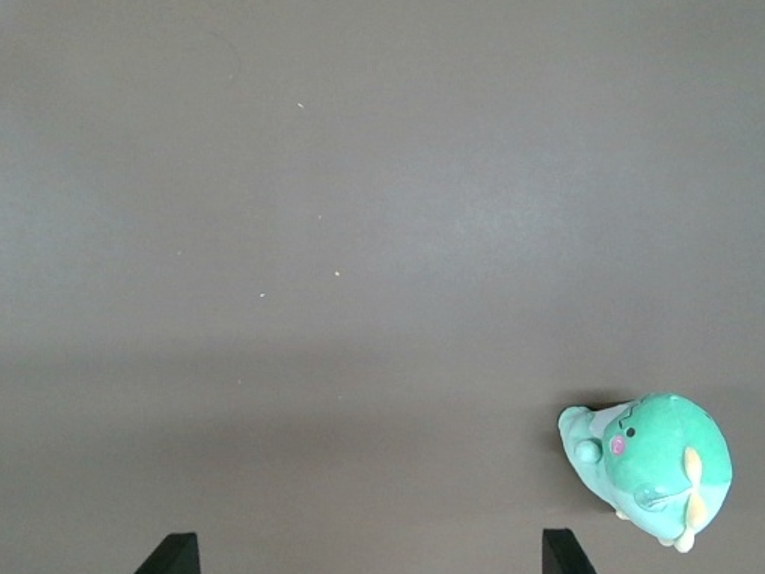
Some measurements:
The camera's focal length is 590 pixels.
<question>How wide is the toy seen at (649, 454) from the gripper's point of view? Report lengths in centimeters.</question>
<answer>11.5 cm</answer>
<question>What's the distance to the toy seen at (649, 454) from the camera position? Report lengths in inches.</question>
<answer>18.8 in</answer>
